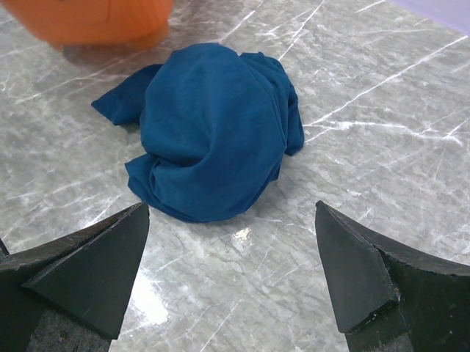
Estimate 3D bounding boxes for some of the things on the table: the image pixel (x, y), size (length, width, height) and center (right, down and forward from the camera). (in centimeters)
- blue cloth: [217, 125], [28.3, 24.3, 12.4], [-4.7, -9.3, 36.5] cm

